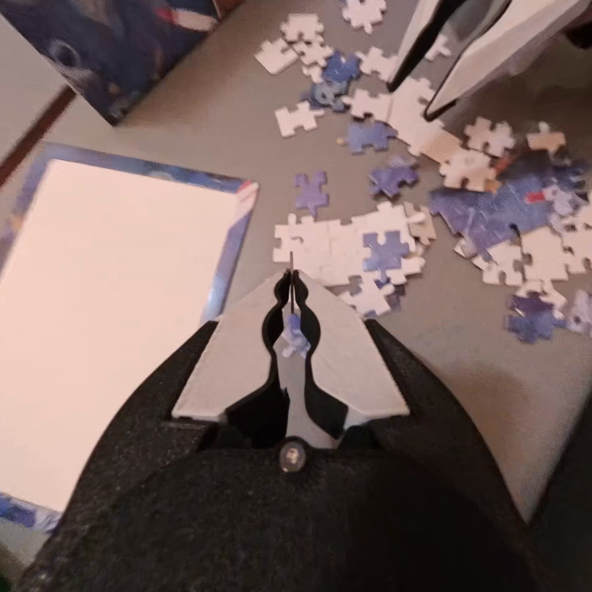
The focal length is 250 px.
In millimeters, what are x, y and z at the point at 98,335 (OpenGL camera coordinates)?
(-161, -33, -203)

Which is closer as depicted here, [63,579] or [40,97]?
[63,579]

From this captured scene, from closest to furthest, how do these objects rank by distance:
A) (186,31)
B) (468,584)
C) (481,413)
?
(468,584)
(481,413)
(186,31)

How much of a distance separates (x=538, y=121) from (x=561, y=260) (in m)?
0.118

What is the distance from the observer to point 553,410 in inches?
6.80

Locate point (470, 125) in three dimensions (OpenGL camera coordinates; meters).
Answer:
(0.146, 0.143, -0.208)

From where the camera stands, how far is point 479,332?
7.22 inches

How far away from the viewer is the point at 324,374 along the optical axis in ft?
0.243

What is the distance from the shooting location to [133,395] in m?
0.069

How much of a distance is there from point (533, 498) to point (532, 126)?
28.0 cm

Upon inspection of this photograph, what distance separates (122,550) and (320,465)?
1.38 inches

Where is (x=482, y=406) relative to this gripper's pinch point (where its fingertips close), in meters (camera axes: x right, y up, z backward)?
(0.133, -0.093, -0.024)

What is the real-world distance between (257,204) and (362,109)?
123 millimetres

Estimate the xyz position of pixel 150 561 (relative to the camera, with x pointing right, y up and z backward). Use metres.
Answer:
(-0.023, -0.042, -0.039)

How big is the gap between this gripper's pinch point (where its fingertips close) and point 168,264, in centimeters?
12.2

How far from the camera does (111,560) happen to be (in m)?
0.039

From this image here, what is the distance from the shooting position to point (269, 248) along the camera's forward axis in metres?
0.205

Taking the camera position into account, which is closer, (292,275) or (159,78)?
(292,275)

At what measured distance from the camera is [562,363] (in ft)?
0.579

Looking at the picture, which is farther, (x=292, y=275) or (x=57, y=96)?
(x=57, y=96)

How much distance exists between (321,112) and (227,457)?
0.859 ft

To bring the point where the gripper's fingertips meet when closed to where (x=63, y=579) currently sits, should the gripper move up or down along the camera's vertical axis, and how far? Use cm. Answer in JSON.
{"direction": "down", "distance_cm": 5.7}

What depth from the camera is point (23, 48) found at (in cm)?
25.9

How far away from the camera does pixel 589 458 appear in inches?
6.13

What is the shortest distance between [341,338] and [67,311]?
23.9cm

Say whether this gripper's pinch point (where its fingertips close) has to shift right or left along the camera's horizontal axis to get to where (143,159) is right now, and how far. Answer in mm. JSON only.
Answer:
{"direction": "left", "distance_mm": 139}

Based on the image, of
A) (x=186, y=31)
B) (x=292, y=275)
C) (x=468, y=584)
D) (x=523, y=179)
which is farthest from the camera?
(x=186, y=31)
